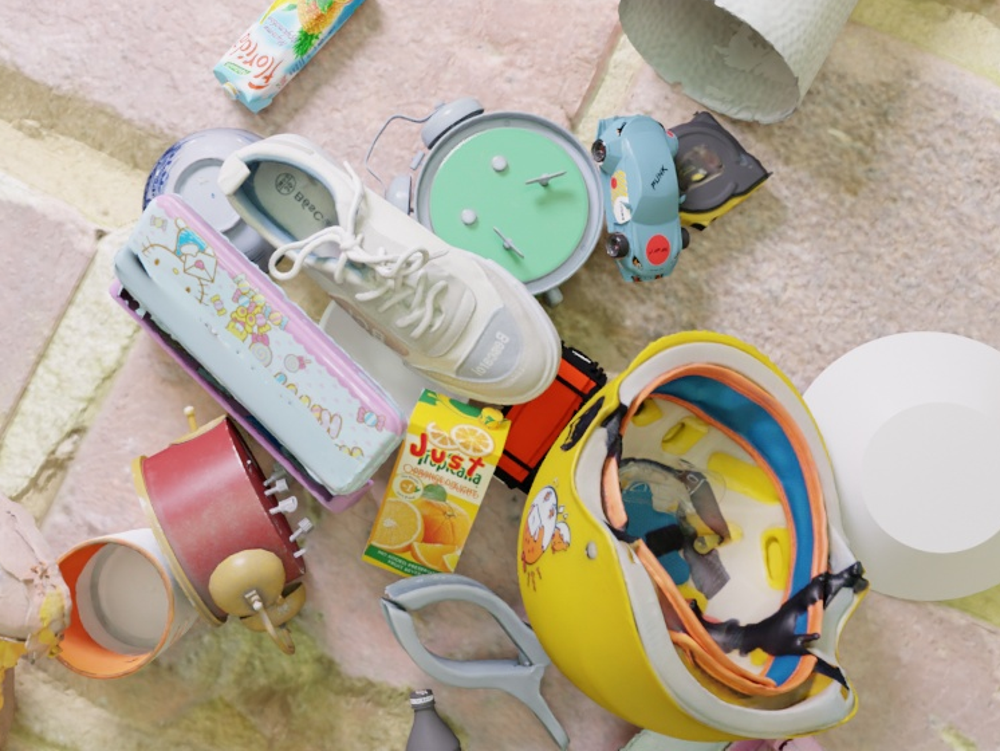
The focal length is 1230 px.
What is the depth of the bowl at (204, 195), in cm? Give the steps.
Edges: (256, 134), (256, 265)
True span ≈ 8.9 cm
Apparent span = 265 − 134 = 131 px
Distance from the camera = focal length × true span ÷ apparent span = 1230 × 8.9 ÷ 131 = 83.6 cm
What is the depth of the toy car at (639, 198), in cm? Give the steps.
Edges: (632, 115), (648, 280)
True span ≈ 10.5 cm
Apparent span = √((648 − 632)² + (280 − 115)²) = 166 px
Distance from the camera = focal length × true span ÷ apparent span = 1230 × 10.5 ÷ 166 = 77.8 cm
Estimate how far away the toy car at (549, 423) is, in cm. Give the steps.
Edges: (586, 355), (497, 478)
True span ≈ 9.9 cm
Apparent span = √((586 − 497)² + (478 − 355)²) = 152 px
Distance from the camera = focal length × true span ÷ apparent span = 1230 × 9.9 ÷ 152 = 80.1 cm
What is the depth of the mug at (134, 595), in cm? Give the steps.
Edges: (128, 531), (128, 675)
True span ≈ 9.1 cm
Apparent span = 675 − 531 = 144 px
Distance from the camera = focal length × true span ÷ apparent span = 1230 × 9.1 ÷ 144 = 77.7 cm
